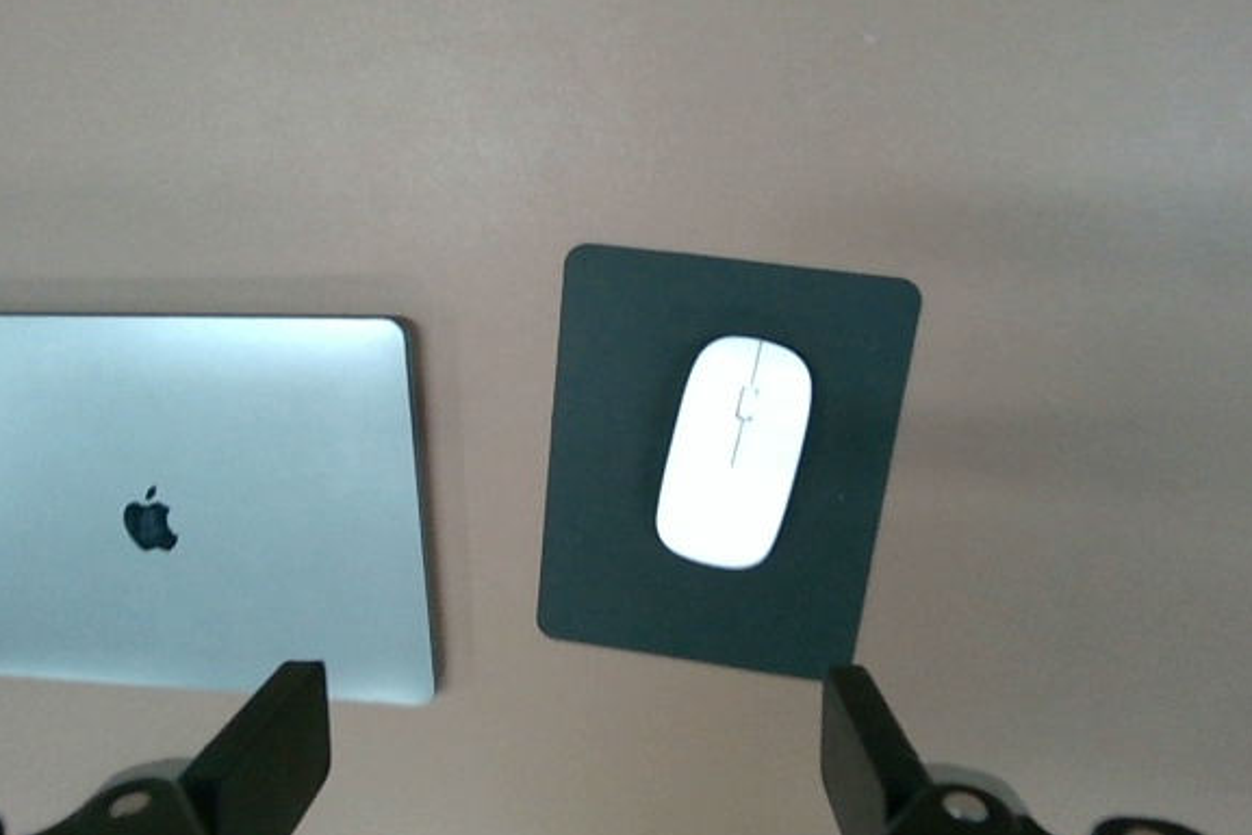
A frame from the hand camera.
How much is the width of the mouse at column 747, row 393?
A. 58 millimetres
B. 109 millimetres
A.
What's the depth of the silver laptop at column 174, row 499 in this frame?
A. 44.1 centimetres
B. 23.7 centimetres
A.
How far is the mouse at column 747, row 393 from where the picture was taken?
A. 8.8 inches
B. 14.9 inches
B.
